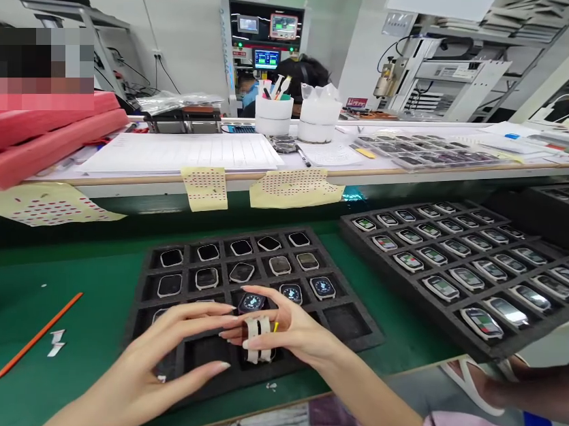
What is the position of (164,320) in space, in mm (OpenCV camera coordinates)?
(-105, 123, 193)

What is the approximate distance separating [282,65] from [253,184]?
0.818 metres

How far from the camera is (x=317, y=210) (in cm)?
138.8

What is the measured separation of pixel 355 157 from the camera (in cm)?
43.6

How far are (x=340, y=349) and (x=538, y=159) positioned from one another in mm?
754

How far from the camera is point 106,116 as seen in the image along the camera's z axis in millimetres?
421

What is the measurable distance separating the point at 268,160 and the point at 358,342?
40.5cm

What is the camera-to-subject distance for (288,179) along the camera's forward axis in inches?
15.15

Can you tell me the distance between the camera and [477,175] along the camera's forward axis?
0.492 meters

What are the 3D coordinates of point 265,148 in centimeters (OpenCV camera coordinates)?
(-3.8, -17.7, 43.6)

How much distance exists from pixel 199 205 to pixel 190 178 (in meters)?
0.076

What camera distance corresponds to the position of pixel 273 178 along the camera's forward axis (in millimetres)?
377

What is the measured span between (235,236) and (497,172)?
635 millimetres

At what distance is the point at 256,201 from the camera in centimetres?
41.9

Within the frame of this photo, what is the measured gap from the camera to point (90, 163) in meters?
0.327

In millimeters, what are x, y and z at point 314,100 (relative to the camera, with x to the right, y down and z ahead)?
(64, -319, 446)

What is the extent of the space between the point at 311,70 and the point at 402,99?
762 millimetres

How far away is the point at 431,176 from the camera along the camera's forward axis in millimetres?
458
